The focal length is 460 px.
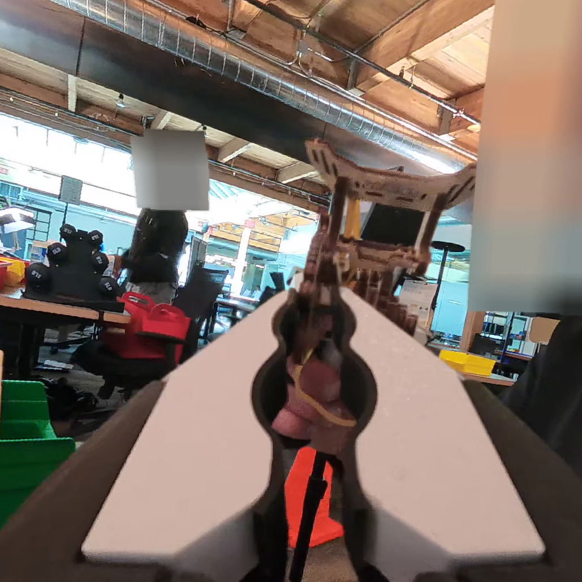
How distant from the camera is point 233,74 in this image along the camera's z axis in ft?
13.028

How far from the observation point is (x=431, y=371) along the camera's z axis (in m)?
0.094

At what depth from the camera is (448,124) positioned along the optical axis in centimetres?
501.4

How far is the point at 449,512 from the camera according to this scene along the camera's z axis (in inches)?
2.50

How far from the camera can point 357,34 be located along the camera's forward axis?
439.3 cm

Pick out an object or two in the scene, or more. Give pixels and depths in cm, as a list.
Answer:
- model (385, 202): 15.5 cm

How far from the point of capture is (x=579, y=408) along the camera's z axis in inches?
14.38

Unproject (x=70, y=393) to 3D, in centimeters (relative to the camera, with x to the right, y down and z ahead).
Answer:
(-130.4, 64.5, 276.3)

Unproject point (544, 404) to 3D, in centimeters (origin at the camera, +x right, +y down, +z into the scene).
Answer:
(24.5, 11.2, 41.2)

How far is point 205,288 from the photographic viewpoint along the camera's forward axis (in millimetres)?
2509

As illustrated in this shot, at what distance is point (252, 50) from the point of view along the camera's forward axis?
3.983 m

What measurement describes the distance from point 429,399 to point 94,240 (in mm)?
1913
